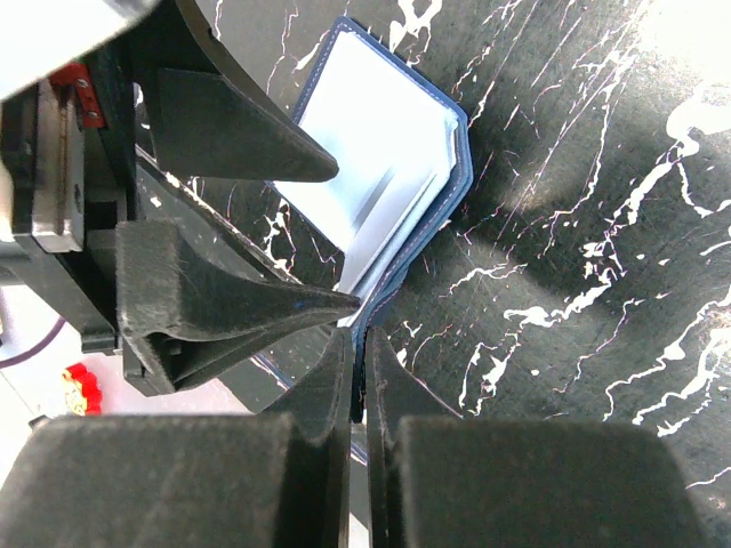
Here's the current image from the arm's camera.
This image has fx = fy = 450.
What's the depth to the surface at column 661, row 275? I need it in millimeters.
~180 millimeters

Give me the depth of the surface at column 23, row 411. I need it in millimeters.
~715 millimeters

Work out how far the surface at column 168, row 356 is from the camera's viewpoint. I need it in millimeters.
~131 millimeters

